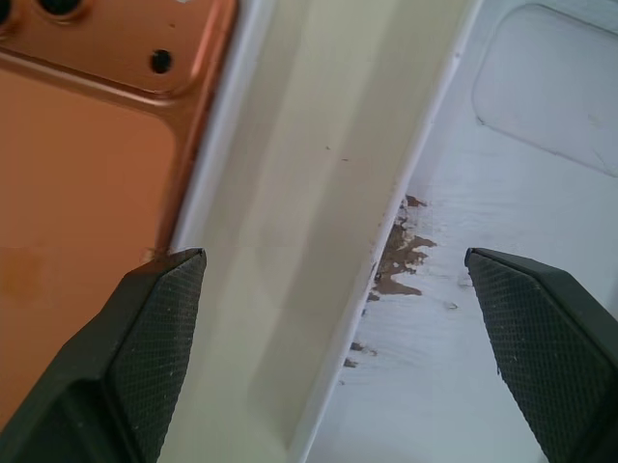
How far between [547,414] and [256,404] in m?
0.101

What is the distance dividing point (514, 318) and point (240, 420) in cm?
10.6

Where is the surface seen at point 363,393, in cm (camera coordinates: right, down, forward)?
(2.2, 6.0, 14.1)

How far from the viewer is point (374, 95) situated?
13.7 centimetres

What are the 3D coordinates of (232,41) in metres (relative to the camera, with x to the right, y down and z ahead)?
(-0.021, -0.056, 0.112)

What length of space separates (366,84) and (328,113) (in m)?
0.017

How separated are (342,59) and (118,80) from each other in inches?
2.97

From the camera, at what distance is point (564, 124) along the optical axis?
13.4 centimetres

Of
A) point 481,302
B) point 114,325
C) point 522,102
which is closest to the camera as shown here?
point 114,325

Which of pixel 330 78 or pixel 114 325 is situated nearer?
pixel 114 325

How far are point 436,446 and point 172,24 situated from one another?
16.7 centimetres

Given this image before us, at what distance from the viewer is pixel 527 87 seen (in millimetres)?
133

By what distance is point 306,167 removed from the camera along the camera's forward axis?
138 mm

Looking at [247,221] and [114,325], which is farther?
[247,221]

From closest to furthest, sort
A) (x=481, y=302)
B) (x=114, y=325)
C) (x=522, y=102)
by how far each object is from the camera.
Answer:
(x=114, y=325) → (x=481, y=302) → (x=522, y=102)

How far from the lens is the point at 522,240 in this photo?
0.137 metres

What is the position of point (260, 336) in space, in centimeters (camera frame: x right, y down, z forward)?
(-1.6, 3.9, 14.2)

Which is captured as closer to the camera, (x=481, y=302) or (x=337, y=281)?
(x=481, y=302)

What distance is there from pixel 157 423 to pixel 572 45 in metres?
0.169

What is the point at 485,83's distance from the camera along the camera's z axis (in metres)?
0.134

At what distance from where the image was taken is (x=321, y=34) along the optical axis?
0.136m

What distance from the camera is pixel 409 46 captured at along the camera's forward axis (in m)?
0.135

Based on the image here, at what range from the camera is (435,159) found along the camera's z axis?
13.6 centimetres
